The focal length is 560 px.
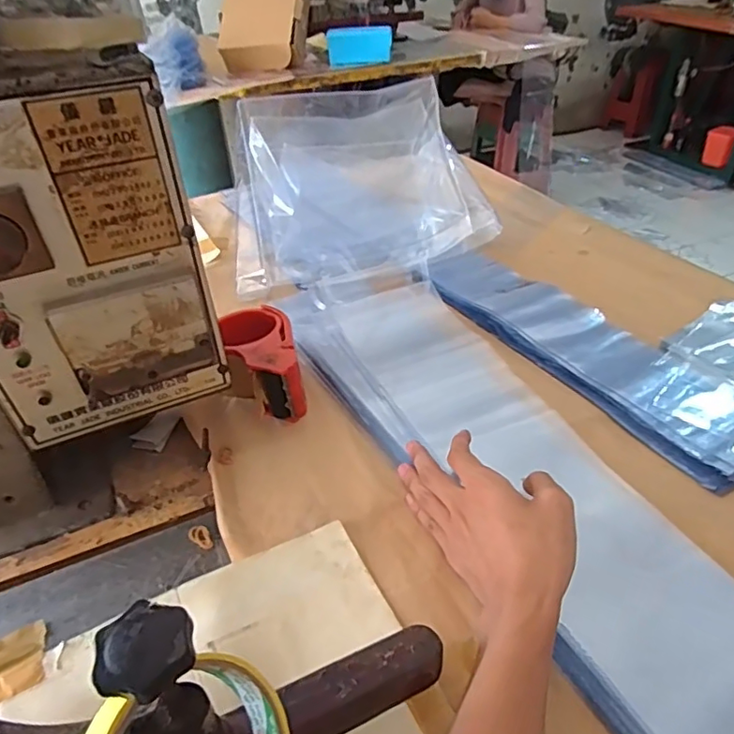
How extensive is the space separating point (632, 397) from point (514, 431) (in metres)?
0.13

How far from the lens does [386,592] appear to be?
379mm

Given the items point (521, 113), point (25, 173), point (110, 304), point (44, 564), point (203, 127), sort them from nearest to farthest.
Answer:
point (25, 173), point (110, 304), point (44, 564), point (203, 127), point (521, 113)

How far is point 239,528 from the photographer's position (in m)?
0.43

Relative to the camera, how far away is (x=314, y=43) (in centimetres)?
220.1

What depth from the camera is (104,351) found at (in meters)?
0.39

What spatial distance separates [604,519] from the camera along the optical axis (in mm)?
393

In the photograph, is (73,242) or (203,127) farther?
(203,127)

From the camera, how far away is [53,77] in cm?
30.0

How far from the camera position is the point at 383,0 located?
214.8 cm

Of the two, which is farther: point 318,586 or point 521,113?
point 521,113

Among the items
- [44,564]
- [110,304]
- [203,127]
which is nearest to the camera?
[110,304]

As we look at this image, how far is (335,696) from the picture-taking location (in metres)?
0.28

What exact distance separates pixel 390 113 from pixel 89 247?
0.65m

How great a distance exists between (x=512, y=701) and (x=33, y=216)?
1.221 ft

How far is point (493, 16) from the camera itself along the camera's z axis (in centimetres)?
244.8

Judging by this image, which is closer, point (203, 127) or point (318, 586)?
point (318, 586)

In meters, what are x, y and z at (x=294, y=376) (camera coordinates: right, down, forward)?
(-0.066, 0.011, 0.518)

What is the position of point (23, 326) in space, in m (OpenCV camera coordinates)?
(-0.220, -0.024, 0.365)

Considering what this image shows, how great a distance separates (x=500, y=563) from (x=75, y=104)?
0.35 meters

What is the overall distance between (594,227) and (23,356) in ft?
2.50

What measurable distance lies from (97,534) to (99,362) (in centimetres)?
14.8

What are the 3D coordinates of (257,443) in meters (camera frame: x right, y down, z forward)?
(-0.101, 0.073, 0.515)
